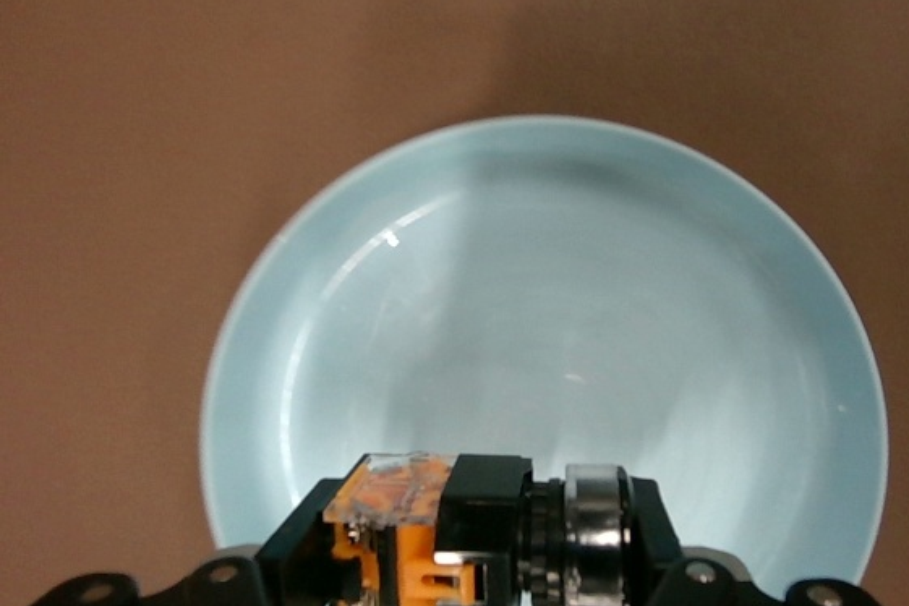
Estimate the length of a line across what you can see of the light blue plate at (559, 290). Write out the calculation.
Actual size: about 17.1 cm
Opposite edges: (229, 316), (876, 373)
Size in the image = sqrt((876 - 229)^2 + (373 - 316)^2) = 650 px
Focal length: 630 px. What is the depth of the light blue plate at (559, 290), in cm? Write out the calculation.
Depth = focal length * actual size / size in the image = 630 * 17.1 / 650 = 16.6 cm
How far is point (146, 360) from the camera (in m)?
0.190
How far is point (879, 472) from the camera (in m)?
0.165
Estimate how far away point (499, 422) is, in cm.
18.7
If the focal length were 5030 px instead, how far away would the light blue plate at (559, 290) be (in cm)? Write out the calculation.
Depth = focal length * actual size / size in the image = 5030 * 17.1 / 650 = 132.3 cm
